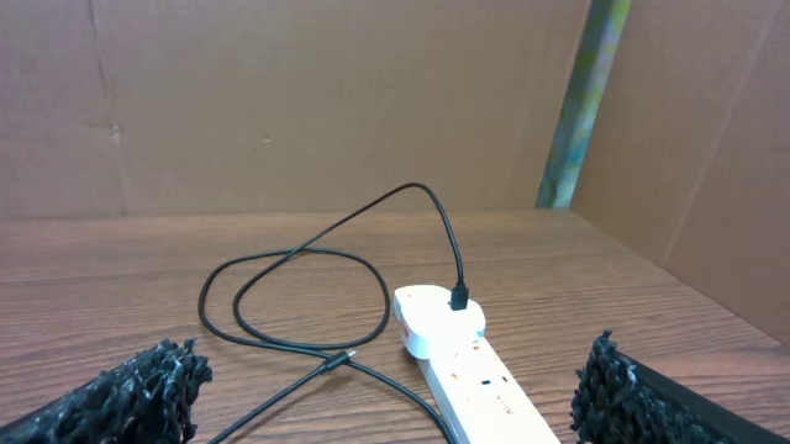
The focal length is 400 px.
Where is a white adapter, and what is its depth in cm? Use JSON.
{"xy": [489, 412], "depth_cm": 28.0}
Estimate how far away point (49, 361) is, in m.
0.319
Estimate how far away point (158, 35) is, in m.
0.485
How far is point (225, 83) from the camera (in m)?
0.523
